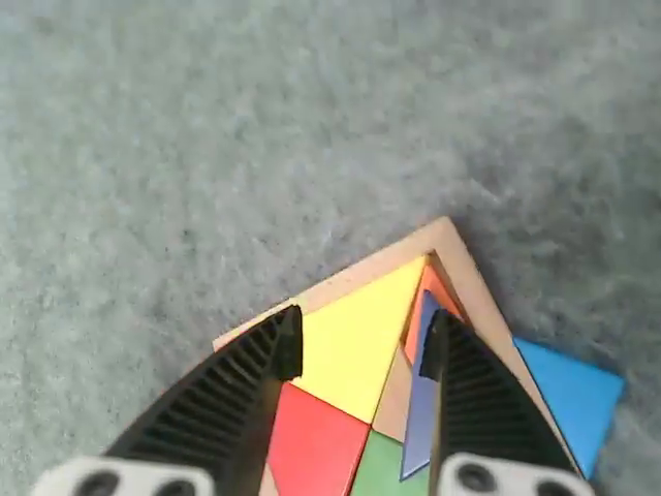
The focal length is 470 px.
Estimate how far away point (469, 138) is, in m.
0.185
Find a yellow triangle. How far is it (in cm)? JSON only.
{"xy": [352, 335], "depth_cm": 19.4}
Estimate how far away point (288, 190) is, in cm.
22.7
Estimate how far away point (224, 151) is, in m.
0.250
